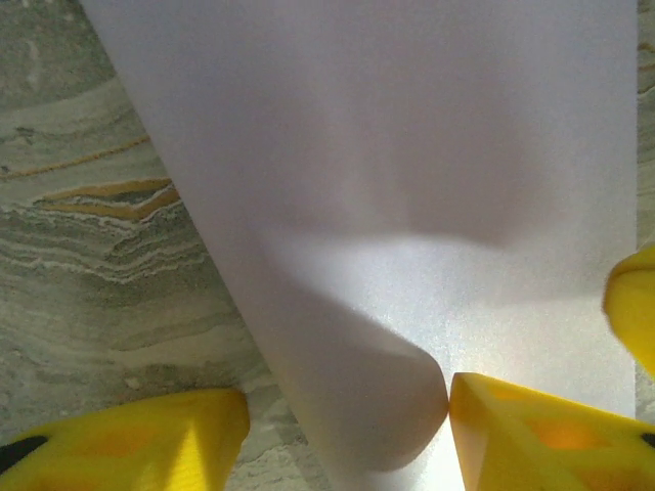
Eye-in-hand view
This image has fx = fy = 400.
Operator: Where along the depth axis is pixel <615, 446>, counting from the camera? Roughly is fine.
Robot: 6 cm or so.
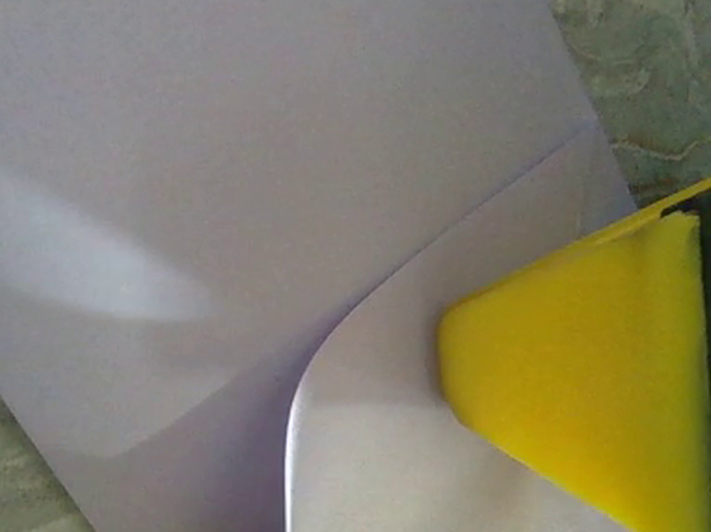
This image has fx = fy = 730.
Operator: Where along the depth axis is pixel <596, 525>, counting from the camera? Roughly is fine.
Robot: 12 cm or so.
